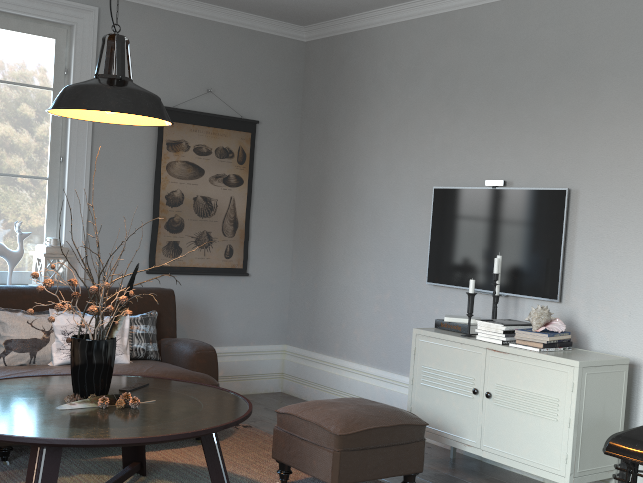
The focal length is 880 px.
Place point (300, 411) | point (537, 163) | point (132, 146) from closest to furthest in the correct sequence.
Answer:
point (300, 411) < point (537, 163) < point (132, 146)

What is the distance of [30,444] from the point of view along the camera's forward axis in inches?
124

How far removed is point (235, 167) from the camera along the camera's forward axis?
6.41m

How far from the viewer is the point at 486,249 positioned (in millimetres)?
5035

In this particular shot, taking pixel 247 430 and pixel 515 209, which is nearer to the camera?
pixel 515 209

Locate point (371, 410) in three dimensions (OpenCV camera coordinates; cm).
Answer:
(23, 79, 411)

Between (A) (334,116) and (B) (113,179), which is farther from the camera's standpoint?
(A) (334,116)

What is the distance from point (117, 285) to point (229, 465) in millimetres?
1861

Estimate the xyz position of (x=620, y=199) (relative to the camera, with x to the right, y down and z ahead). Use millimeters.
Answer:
(1502, -214, 4345)

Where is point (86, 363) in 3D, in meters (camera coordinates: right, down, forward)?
(-0.95, 0.50, 3.67)

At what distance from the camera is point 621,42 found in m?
4.39

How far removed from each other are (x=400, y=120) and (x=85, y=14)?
82.5 inches

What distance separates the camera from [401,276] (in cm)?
571

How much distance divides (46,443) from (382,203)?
10.7 feet

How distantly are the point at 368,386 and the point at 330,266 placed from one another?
0.96m

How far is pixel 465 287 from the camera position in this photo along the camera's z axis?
17.0 feet

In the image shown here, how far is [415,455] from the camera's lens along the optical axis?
410cm

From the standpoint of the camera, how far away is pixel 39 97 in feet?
18.7

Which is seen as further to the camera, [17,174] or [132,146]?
[132,146]

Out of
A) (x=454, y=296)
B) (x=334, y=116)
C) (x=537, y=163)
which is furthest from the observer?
(x=334, y=116)

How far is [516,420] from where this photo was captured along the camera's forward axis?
164 inches

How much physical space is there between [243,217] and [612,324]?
3.00m

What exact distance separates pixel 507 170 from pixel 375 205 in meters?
1.22
